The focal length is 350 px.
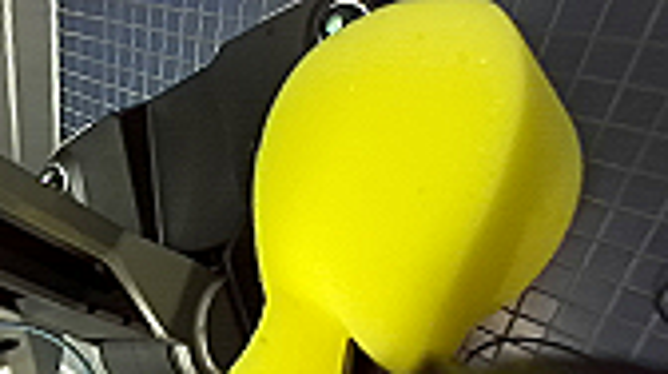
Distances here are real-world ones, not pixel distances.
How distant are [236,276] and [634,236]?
542 mm

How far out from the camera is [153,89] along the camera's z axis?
0.799 m

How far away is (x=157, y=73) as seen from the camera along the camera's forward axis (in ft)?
2.564

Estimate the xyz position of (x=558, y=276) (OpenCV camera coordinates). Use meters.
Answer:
(0.363, 0.134, 0.535)

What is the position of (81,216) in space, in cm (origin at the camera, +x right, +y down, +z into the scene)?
(-20.1, 2.2, 28.6)

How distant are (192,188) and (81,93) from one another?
67.4cm

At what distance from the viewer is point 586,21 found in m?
0.453

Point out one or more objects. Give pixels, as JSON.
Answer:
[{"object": "sponge", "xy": [419, 181]}]

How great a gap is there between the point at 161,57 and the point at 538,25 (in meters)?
0.721

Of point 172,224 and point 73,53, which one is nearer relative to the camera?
point 172,224

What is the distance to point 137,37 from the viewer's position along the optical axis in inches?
30.81

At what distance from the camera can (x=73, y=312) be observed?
28.0 centimetres

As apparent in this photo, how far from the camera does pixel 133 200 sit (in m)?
0.504

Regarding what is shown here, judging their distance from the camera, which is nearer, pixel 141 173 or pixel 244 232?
pixel 244 232

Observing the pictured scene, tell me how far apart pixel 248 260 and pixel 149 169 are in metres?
0.263

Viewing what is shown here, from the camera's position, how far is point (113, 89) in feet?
2.818

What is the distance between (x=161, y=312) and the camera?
30.4cm

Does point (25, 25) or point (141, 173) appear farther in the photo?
point (25, 25)
